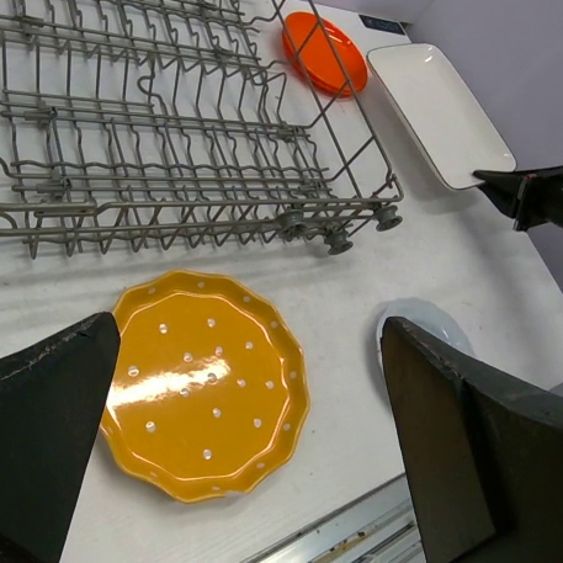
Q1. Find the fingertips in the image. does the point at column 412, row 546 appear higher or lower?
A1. lower

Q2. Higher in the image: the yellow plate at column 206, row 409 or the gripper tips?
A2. the gripper tips

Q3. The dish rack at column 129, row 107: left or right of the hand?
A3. left

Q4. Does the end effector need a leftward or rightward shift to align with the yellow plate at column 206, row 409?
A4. left

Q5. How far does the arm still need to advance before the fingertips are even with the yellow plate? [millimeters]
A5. 87 mm

